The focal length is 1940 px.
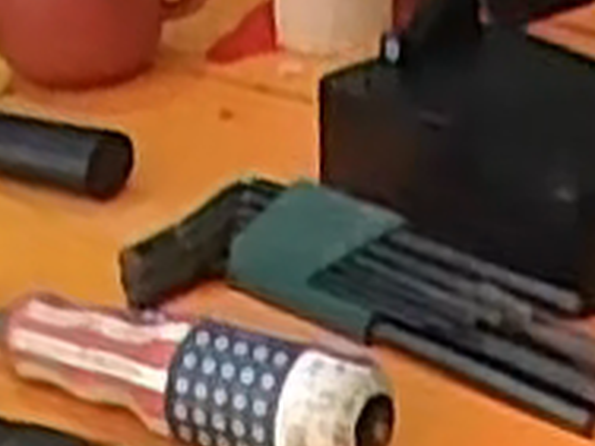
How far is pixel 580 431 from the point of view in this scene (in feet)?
1.61

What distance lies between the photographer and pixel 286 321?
1.783 feet

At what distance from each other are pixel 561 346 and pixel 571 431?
0.03m

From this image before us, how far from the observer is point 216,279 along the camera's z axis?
55.5cm

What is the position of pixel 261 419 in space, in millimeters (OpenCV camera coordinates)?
(-8, 45, 449)

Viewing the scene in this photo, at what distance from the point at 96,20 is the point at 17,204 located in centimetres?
9.6

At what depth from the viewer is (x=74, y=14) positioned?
0.69 m

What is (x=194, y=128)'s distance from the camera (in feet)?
2.18

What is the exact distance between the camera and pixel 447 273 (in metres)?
0.53

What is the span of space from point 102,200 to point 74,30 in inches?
4.04

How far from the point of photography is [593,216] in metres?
0.53

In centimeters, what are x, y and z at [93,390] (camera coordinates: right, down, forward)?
(-5.1, 4.2, 48.7)

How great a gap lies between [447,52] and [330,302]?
0.09 m

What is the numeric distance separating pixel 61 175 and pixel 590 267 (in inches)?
6.93

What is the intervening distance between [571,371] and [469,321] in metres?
0.03

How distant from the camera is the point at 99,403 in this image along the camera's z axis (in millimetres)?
486

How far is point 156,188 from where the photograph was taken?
632 mm

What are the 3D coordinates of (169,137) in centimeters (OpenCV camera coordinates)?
(-4.3, -2.9, 65.2)
